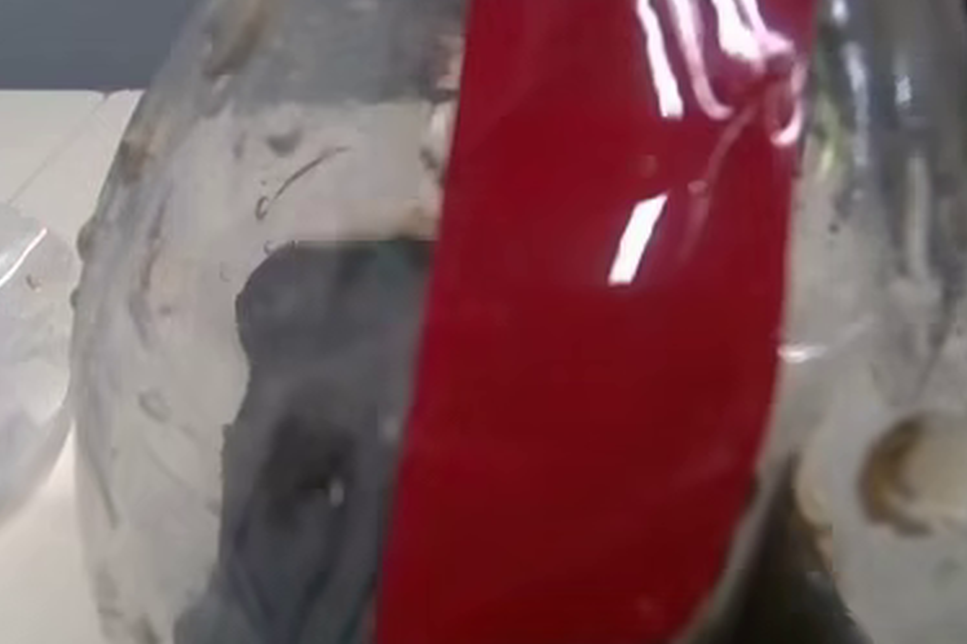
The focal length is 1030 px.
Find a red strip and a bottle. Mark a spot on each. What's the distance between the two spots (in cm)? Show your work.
Red strip: at (598, 358), depth ≈ 6.3 cm
Bottle: at (575, 616), depth ≈ 6.4 cm
Offset across the image ≈ 1.6 cm
Depth offset = 6.4 − 6.3 = 0.1 cm
Straight-line distance = √(offset across the image² + depth offset²) = √(1.6² + 0.1²) = 1.6 cm
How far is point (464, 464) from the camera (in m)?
0.064
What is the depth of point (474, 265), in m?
0.064
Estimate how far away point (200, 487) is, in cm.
7.4
